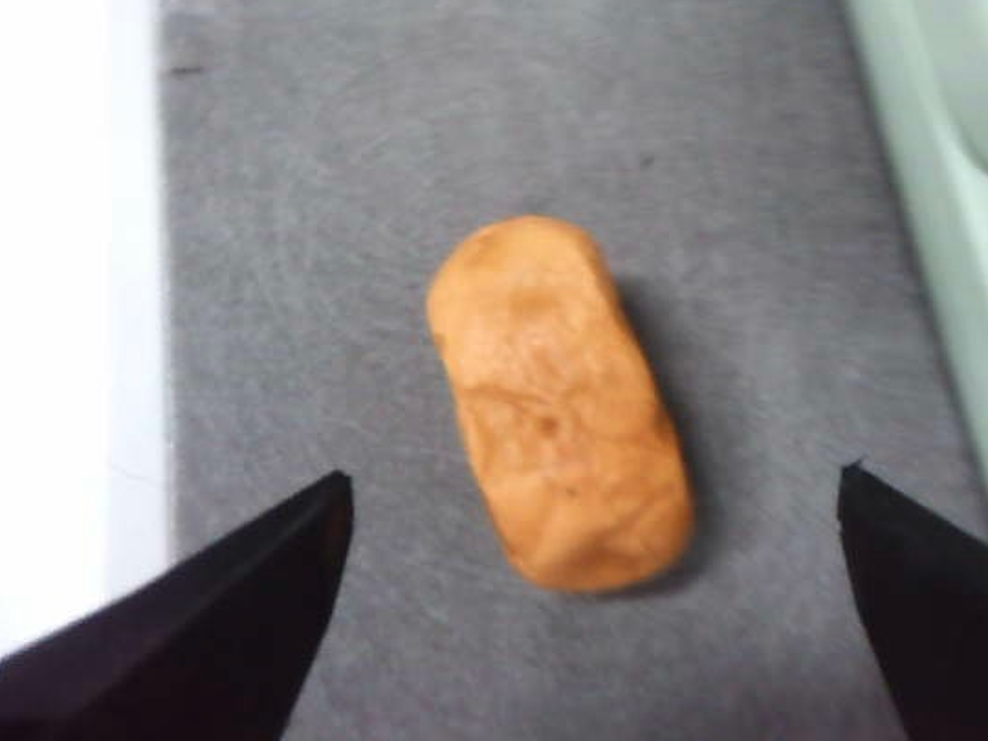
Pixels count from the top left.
Prompt: How far ahead of your fingertips is the potato, counting only the way the gripper faces?
(A) 3.2 centimeters
(B) 5.8 centimeters
Response: (B) 5.8 centimeters

Prompt: Sideways move to line up with the potato, please. I need it in cm.
Response: Left by 0.7 centimeters.

